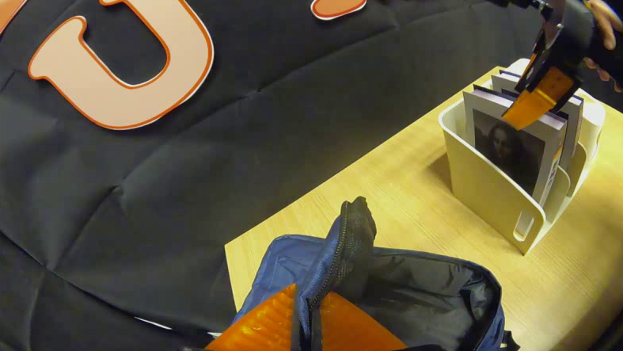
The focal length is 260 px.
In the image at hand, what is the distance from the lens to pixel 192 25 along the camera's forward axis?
295mm

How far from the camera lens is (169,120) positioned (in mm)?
401

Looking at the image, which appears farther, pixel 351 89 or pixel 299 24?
pixel 351 89

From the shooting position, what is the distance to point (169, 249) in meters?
0.535

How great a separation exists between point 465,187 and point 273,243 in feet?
1.217

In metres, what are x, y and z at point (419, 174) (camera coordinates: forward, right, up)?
(0.544, 0.249, 0.004)

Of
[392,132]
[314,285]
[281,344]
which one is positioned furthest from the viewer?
[392,132]

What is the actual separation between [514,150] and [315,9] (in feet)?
1.311

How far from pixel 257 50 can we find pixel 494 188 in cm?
45.4

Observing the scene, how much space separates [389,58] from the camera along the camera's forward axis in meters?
0.486

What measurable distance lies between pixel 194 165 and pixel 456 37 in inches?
29.00

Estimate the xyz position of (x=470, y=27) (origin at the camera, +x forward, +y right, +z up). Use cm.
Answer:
(48.8, 45.4, 47.6)

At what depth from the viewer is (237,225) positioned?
0.621 metres

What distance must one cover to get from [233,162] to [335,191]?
26.0 centimetres

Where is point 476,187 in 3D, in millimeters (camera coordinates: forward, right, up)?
(365, 282, -20)

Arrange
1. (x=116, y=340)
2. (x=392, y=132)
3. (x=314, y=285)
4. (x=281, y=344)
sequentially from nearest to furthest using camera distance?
1. (x=281, y=344)
2. (x=314, y=285)
3. (x=116, y=340)
4. (x=392, y=132)

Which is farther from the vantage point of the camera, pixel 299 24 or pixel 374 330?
pixel 299 24

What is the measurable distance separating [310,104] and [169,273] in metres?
0.578

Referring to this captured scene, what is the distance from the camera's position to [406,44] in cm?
47.6

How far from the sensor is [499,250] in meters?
0.336

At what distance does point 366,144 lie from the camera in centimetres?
63.3

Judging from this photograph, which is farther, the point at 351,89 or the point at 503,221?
the point at 351,89

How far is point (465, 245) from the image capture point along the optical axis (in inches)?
15.01
